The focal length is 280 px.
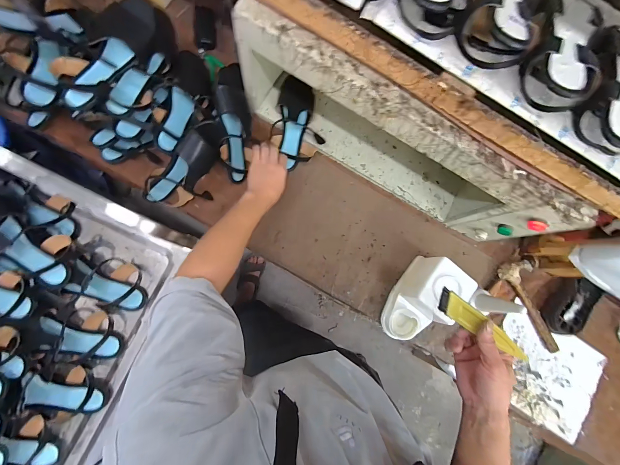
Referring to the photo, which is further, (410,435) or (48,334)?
(48,334)

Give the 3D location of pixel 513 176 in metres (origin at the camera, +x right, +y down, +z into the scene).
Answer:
(0.337, -0.093, 0.471)

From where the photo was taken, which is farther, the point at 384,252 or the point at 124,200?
the point at 124,200

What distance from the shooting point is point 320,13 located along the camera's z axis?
40.5 centimetres

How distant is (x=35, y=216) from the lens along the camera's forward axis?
1.882ft

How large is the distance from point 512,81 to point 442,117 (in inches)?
3.85

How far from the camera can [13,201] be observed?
0.555 meters

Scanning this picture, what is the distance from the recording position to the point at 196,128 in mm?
562

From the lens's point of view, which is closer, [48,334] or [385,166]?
[48,334]

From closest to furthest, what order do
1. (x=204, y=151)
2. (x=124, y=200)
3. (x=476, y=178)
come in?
(x=476, y=178)
(x=204, y=151)
(x=124, y=200)

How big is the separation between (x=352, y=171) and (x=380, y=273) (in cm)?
26.4

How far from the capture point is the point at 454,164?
49.8 centimetres

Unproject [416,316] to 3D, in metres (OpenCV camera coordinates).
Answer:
(0.238, 0.189, 0.638)

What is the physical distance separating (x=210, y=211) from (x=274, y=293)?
2.400ft

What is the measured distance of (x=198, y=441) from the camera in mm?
203

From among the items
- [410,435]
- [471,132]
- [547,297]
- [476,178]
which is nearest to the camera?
[410,435]

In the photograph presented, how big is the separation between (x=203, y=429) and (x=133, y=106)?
1.940 ft

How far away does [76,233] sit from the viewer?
60.2 centimetres

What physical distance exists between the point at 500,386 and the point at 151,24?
2.672 feet

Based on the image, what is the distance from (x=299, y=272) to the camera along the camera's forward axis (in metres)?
0.677

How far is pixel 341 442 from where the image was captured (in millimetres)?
261

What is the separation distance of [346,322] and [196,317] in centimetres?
109.1

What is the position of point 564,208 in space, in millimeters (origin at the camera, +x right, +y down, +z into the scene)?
(417, -38, 467)
